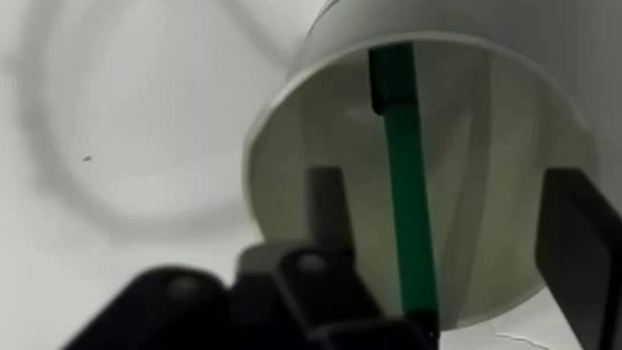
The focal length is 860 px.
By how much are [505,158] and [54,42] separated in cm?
16.7

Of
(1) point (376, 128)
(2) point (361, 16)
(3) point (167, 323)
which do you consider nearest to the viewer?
(3) point (167, 323)

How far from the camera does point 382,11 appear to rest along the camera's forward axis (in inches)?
8.98

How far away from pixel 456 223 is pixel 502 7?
8.8 centimetres

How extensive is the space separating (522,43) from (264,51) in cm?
9.3

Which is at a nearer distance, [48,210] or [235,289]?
[235,289]

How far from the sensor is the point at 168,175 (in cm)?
33.9

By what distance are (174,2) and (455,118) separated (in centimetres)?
10.7

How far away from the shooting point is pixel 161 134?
1.082ft

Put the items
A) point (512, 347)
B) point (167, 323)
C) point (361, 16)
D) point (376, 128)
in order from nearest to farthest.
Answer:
point (167, 323) → point (361, 16) → point (376, 128) → point (512, 347)

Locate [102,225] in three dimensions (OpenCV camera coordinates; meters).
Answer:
(-0.086, 0.021, 0.352)

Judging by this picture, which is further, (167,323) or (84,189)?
(84,189)

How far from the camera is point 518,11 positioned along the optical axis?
30.2 centimetres

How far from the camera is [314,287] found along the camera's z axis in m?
0.121

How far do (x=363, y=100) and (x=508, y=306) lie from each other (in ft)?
0.252

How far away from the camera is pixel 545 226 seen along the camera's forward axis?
0.545 feet

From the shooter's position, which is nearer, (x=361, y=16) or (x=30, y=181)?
(x=361, y=16)

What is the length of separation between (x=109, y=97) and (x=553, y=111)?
16.9 centimetres

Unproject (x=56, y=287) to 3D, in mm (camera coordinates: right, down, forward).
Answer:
(-110, 48, 368)

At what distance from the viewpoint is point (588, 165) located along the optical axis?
217 mm

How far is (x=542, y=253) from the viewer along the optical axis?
0.554ft

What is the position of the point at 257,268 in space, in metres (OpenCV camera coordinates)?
(-0.008, 0.014, 0.133)

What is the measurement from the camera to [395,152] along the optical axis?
0.250 metres
